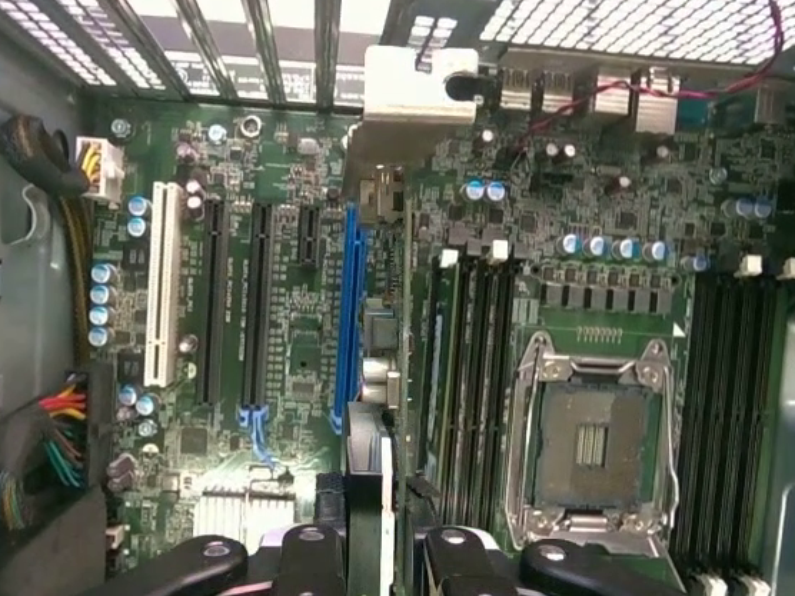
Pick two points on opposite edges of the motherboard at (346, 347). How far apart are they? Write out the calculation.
Physical size ≈ 31.5 cm
Edge pixels: (92, 337), (779, 365)
Size in the image = √((779 - 92)² + (365 - 337)²) = 688 px
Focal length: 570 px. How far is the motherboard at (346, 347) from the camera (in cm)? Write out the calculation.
Depth = focal length × physical size / size in the image = 570 × 31.5 / 688 = 26.1 cm
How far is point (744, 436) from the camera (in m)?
0.264
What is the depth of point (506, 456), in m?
0.259
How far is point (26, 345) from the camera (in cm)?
21.2
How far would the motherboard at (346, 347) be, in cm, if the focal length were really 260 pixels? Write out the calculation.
Depth = focal length × physical size / size in the image = 260 × 31.5 / 688 = 11.9 cm
